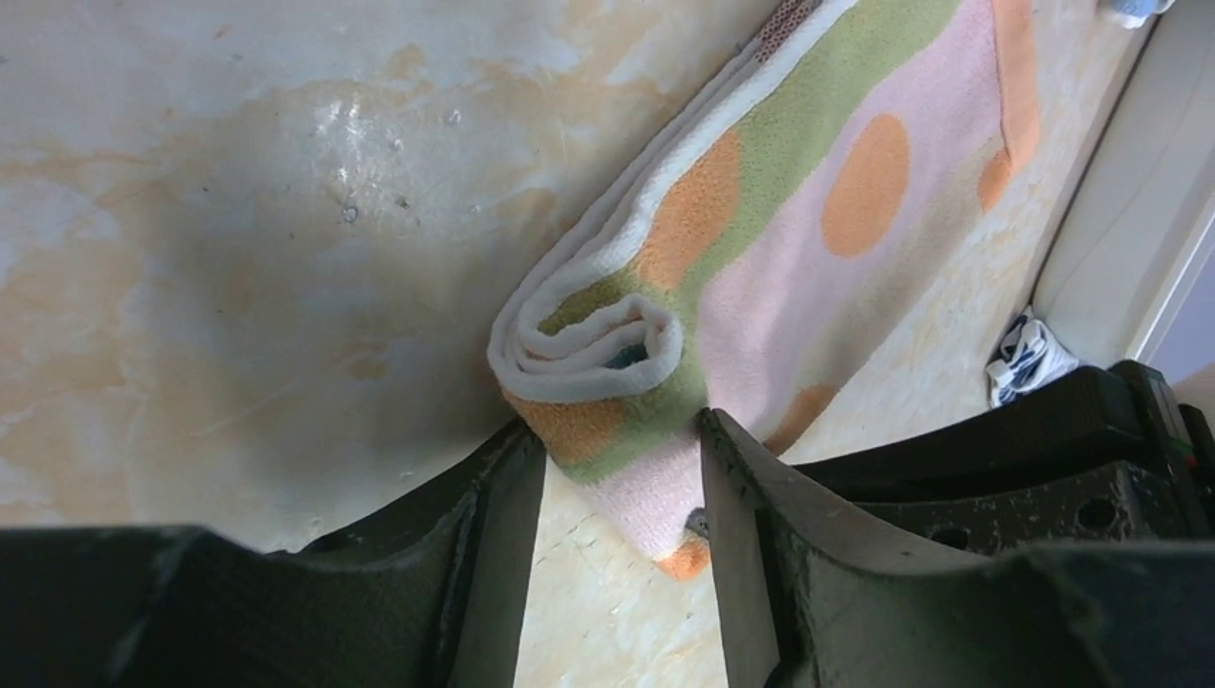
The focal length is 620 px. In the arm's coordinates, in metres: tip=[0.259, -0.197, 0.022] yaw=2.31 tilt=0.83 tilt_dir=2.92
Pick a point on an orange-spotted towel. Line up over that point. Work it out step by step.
Orange-spotted towel: pixel (740, 271)
Spot straight below the gripper: (617, 424)
Gap right in the image: about 0.044 m
Gap up in the image: about 0.029 m
Image right, in the arm's axes = (cos(yaw), sin(yaw)) = (cos(2.31), sin(2.31)) = (-0.674, 0.739)
Image up, in the arm's axes = (-sin(yaw), cos(yaw)) = (-0.739, -0.674)
Move = gap right * image right + gap up * image up = 0.044 * (-0.674, 0.739) + 0.029 * (-0.739, -0.674) = (-0.051, 0.013) m
Target = tip + move = (0.259, -0.197) + (-0.051, 0.013) = (0.208, -0.184) m
Length of the move = sqrt((-0.051)^2 + 0.013^2) = 0.053 m
Already lined up (within 0.02 m)? 0.053 >= 0.02, so no
